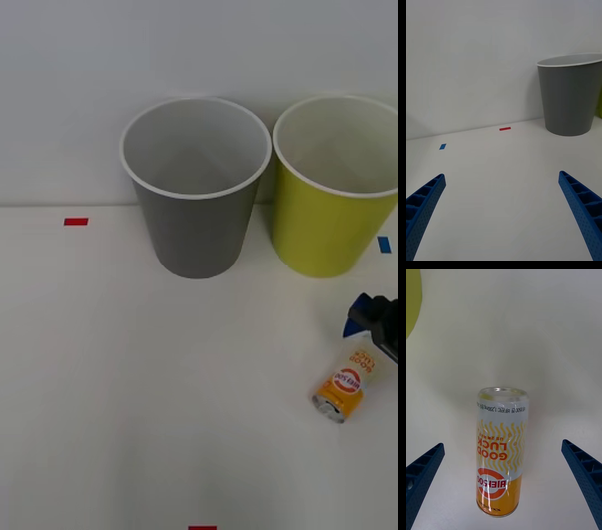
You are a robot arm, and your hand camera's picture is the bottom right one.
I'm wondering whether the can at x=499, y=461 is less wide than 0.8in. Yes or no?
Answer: No.
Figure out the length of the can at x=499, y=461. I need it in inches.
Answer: Around 5.5in.
